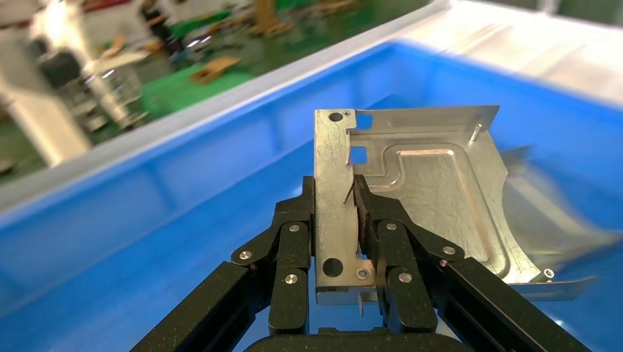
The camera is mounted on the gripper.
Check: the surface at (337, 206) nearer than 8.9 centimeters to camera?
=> No
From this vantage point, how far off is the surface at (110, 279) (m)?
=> 0.283 meters
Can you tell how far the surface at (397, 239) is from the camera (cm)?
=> 11.3 centimeters
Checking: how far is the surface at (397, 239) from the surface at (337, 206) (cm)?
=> 4.6 centimeters
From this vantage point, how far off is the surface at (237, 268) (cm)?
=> 10.0 centimeters
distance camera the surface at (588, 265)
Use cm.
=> 22.6 centimeters
